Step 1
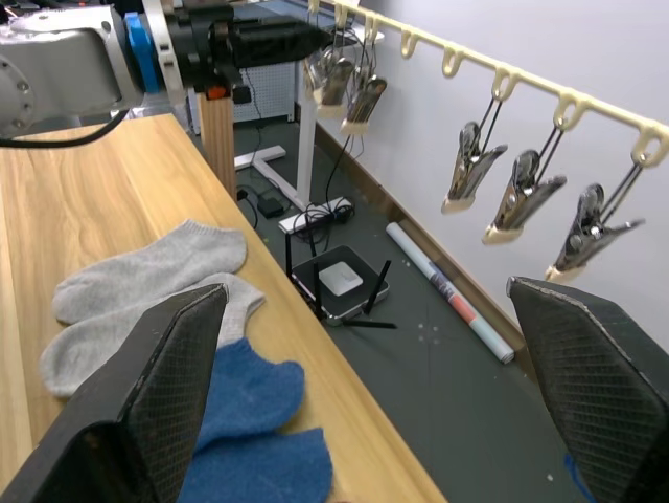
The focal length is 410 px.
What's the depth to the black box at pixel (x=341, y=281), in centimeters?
around 122.8 centimeters
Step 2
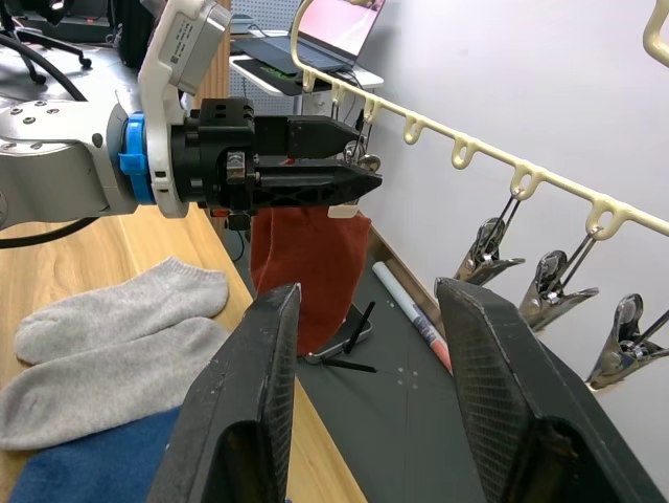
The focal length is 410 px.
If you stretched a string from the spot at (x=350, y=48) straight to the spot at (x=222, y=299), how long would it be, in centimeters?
around 107.8 centimeters
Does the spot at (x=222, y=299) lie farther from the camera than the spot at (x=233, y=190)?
yes
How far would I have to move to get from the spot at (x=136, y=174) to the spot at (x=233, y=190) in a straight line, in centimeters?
around 5.1 centimeters
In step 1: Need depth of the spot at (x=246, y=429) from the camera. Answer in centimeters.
around 28.9 centimeters
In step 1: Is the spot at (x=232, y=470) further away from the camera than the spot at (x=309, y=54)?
no
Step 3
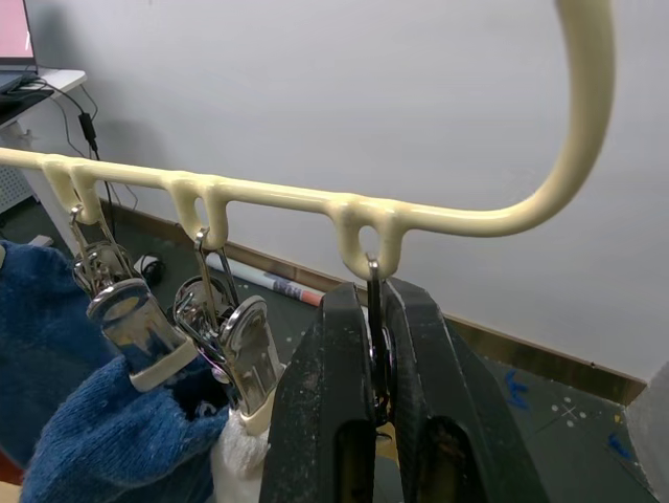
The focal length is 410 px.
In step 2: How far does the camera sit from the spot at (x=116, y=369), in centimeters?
around 33.2 centimeters
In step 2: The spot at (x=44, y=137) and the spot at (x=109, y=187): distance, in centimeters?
around 3.6 centimeters
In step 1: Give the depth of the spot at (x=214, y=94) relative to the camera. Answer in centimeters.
around 31.7 centimeters
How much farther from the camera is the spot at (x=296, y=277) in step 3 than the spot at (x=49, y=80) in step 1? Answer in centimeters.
90.0 centimeters
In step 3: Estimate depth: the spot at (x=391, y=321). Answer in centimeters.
around 8.6 centimeters
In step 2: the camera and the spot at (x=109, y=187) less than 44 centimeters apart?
yes
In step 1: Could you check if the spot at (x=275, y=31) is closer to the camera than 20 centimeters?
no
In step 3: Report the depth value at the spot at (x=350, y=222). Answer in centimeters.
around 8.9 centimeters
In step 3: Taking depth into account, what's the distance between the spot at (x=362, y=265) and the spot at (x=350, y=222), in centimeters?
around 1.1 centimeters
